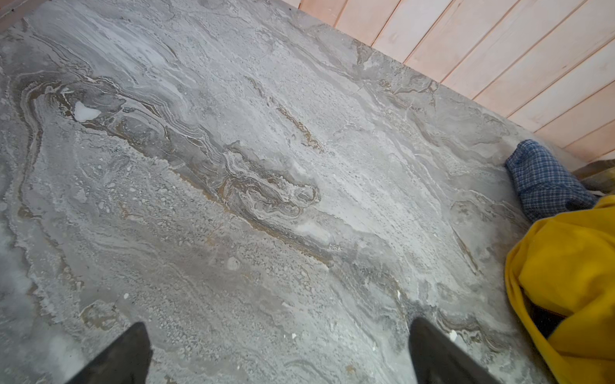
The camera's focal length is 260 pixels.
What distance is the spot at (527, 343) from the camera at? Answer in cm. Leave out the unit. 30.0
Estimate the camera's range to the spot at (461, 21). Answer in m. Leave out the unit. 0.418
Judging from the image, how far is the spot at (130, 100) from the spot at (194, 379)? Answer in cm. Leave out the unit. 22.7
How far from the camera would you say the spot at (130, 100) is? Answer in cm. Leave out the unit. 23.0
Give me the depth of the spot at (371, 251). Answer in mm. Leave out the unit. 269
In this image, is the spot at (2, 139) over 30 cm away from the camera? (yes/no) no
